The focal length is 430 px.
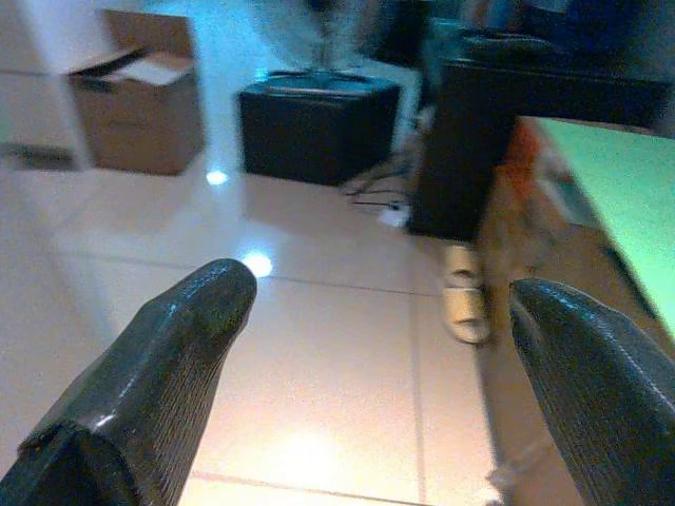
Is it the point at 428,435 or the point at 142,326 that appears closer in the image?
the point at 142,326

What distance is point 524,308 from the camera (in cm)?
9.6

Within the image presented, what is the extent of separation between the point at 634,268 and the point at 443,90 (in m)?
0.68

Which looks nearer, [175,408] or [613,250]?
[175,408]

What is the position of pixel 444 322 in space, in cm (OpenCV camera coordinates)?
(26.2, 17.1, 107.7)

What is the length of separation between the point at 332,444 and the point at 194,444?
0.83 meters

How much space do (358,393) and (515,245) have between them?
45.8 centimetres

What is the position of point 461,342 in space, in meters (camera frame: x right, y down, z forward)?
(0.293, 0.213, 1.034)

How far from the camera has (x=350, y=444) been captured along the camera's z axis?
2.769 feet

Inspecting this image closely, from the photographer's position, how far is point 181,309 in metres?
0.08

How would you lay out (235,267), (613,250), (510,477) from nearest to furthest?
(235,267)
(613,250)
(510,477)

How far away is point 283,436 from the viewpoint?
2.765ft

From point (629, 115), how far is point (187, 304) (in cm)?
121.0

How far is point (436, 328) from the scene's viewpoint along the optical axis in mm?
1062

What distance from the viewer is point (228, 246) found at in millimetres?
1216

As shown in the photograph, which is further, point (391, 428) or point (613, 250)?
point (391, 428)

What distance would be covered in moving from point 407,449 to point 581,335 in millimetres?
859

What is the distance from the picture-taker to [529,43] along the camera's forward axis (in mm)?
1008

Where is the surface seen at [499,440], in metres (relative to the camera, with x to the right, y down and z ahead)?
(0.317, 0.370, 0.847)

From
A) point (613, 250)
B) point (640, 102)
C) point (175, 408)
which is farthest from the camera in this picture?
point (640, 102)

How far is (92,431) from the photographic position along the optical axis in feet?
0.18

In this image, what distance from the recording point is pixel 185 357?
71mm

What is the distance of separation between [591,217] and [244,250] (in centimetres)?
89.4
